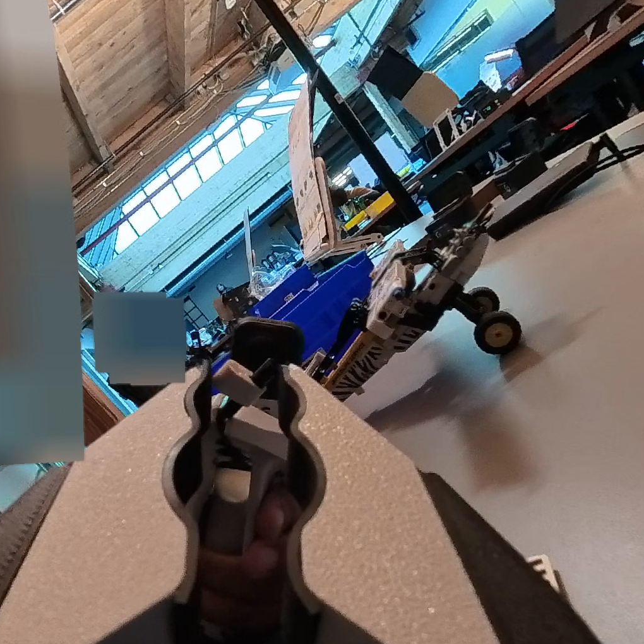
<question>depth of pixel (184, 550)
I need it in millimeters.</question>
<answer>~70 millimeters</answer>
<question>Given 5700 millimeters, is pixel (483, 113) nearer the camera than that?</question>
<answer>Yes</answer>
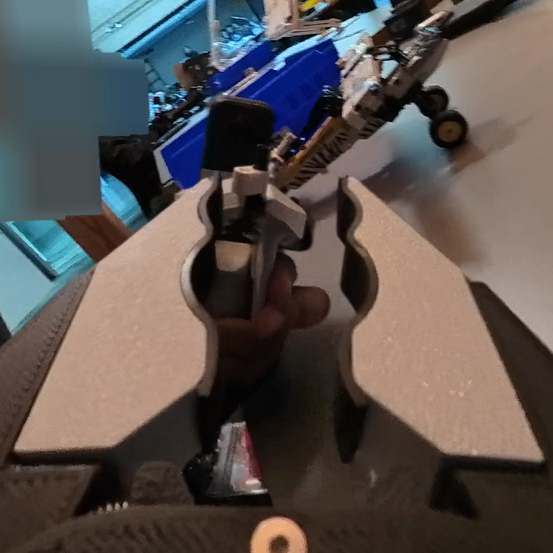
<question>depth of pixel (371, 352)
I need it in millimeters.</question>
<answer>~79 millimeters</answer>
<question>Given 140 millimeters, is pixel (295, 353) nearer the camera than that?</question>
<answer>No</answer>
